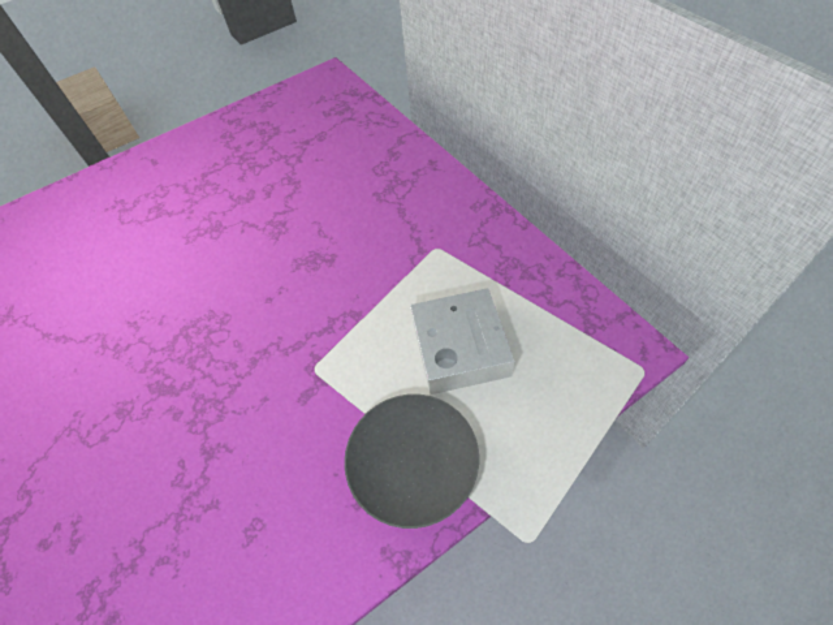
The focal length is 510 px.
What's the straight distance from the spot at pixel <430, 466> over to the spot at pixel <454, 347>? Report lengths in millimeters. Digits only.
185
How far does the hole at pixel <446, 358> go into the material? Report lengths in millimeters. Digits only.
35
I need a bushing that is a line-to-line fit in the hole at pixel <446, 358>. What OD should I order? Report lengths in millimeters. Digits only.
36
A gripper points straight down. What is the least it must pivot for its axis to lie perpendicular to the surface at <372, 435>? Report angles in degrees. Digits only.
38
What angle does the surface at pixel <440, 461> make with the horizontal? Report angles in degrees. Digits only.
2
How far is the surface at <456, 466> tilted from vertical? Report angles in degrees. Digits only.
60
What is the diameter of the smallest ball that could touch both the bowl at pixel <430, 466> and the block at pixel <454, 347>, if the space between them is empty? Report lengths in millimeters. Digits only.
19
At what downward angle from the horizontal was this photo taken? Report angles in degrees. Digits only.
56
